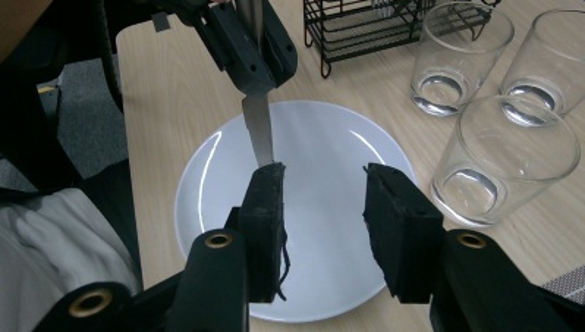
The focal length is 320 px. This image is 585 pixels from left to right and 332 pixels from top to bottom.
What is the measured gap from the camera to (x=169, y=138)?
34.0cm

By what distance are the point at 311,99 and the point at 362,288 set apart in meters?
0.210

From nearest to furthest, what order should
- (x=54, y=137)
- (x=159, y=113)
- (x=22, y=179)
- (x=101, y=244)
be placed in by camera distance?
(x=101, y=244) < (x=159, y=113) < (x=54, y=137) < (x=22, y=179)

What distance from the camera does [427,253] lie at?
0.072 meters

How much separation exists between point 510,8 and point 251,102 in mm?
448

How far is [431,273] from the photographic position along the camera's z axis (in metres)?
0.074

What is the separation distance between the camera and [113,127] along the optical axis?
121.2cm

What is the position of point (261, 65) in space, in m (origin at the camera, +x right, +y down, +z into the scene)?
(-0.013, -0.042, 0.133)

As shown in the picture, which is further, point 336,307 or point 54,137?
point 54,137

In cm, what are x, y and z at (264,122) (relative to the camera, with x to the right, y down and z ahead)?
(-1.5, -2.3, 16.8)

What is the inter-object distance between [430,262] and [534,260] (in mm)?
236

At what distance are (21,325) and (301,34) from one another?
408 mm

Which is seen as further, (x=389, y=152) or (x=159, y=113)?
(x=159, y=113)

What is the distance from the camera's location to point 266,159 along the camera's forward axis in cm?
19.8

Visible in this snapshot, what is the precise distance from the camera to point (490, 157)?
28.3 centimetres

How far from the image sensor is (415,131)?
319 millimetres

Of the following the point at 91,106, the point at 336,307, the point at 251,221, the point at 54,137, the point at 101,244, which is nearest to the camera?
the point at 251,221

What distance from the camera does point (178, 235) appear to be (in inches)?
9.92

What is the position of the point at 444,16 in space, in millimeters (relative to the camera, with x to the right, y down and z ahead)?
(144, -141, 297)

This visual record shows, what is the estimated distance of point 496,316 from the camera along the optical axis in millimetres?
48

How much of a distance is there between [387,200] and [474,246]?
0.022m

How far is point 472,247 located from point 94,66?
170.7cm

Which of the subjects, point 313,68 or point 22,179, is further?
point 22,179
